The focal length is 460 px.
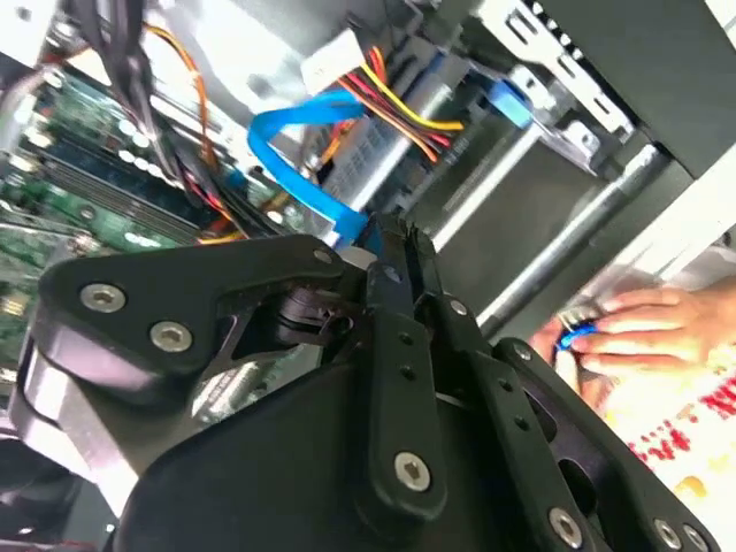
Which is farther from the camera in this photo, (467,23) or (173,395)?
(467,23)

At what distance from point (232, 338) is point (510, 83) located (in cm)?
13.7

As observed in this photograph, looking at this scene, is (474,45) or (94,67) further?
(94,67)

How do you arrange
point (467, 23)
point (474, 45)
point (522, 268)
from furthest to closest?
1. point (522, 268)
2. point (474, 45)
3. point (467, 23)

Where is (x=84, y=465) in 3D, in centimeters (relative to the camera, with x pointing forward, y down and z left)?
(7.3, 3.1, 4.6)

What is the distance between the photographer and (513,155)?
185 millimetres

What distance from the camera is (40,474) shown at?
299 millimetres

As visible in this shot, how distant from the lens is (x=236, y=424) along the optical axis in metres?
0.07

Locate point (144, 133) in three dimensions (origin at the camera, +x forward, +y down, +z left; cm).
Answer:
(22.2, -6.9, 10.8)

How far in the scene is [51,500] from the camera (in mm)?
295

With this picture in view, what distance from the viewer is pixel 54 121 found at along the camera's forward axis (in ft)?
0.88

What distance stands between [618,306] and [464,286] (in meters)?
0.25

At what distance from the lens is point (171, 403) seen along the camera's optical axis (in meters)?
0.07

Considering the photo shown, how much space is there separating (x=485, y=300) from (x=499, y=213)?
0.07 m

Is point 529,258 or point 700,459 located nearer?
point 529,258

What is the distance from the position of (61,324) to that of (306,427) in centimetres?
3.8

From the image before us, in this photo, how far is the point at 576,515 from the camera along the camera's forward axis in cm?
6.7

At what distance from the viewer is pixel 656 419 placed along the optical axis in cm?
59.6

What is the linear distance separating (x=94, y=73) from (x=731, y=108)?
12.38 inches

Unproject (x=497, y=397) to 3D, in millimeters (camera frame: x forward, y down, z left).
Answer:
(86, 23, -25)

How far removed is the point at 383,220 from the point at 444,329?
1.95 inches

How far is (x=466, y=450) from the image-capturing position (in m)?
0.08

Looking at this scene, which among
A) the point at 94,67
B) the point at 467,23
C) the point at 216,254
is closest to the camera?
the point at 216,254
